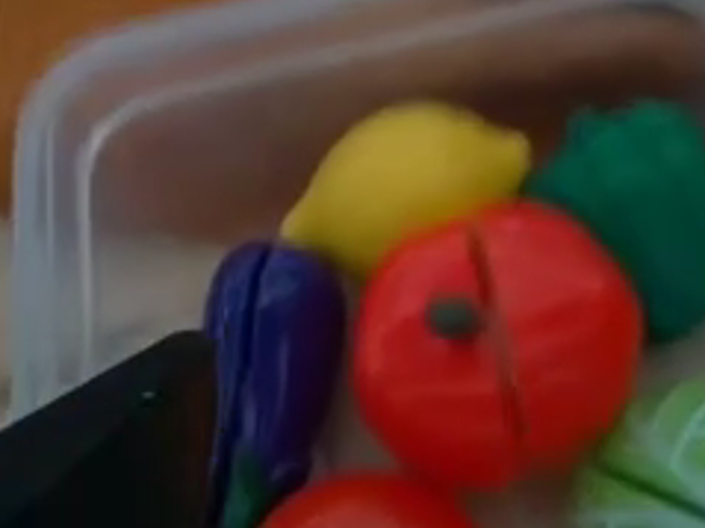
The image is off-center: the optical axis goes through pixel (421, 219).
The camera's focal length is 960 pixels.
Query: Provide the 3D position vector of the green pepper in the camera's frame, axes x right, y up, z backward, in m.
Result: (0.047, 0.011, -0.211)
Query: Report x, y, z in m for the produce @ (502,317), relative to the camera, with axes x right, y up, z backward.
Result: (0.016, -0.019, -0.182)
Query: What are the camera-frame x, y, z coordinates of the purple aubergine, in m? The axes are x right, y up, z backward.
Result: (-0.031, -0.018, -0.214)
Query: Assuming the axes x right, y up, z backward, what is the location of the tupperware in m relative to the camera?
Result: (0.052, 0.051, -0.227)
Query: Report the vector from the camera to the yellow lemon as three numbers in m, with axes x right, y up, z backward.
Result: (0.001, 0.013, -0.221)
